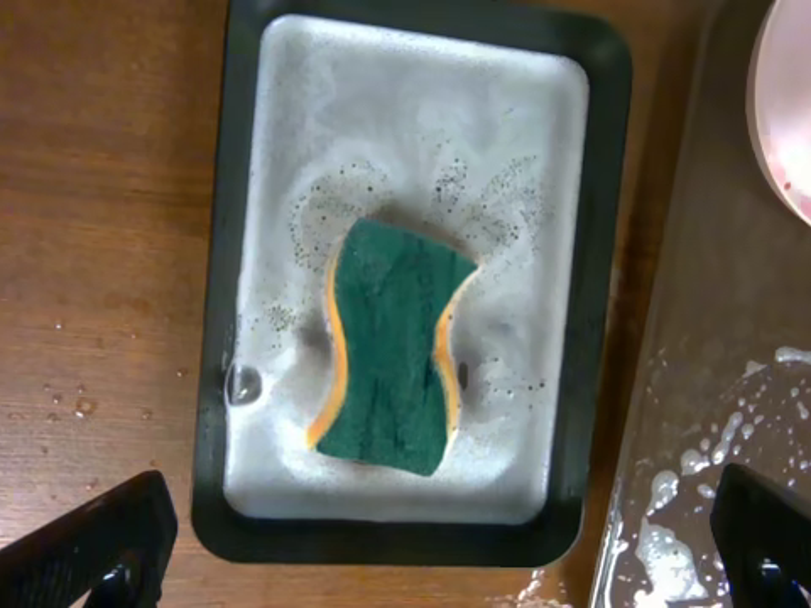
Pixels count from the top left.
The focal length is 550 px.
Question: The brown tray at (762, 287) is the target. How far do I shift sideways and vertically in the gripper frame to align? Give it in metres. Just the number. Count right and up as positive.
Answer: 0.187, -0.063

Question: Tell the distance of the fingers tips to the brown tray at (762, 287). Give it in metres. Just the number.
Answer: 0.300

